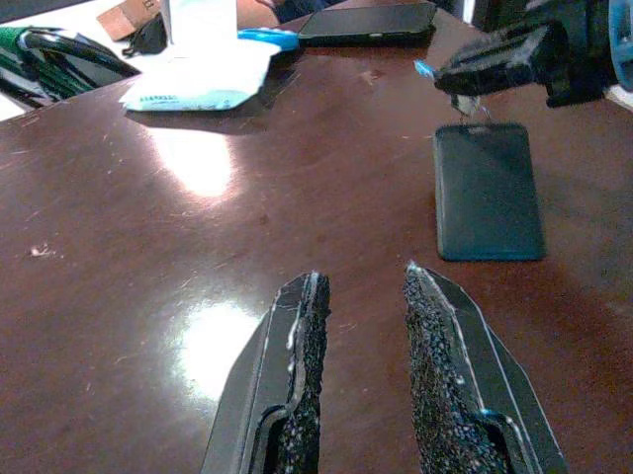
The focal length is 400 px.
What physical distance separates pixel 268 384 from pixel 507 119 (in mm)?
331

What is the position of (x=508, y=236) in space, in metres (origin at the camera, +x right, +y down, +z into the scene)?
(0.121, 0.001, 0.253)

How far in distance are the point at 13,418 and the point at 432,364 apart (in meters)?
0.262

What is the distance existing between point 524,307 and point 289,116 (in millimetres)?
272

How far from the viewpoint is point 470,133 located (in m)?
0.280

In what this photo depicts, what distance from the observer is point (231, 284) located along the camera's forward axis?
273mm

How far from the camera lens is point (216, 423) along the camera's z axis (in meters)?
0.067

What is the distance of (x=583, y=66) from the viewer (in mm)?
203

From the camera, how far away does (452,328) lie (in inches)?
3.21

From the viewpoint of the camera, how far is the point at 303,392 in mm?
71

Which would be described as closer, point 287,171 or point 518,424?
point 518,424

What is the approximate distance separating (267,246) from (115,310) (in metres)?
0.113

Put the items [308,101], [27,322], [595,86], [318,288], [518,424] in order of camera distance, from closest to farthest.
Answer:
[518,424], [318,288], [595,86], [27,322], [308,101]

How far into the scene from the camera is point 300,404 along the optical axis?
70mm

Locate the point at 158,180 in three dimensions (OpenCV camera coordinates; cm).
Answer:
(-14.5, -4.9, 36.1)

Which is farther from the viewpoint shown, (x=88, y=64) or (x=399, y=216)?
(x=88, y=64)

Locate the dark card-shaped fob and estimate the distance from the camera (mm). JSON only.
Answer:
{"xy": [488, 191], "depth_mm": 266}

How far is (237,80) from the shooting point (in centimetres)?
39.8
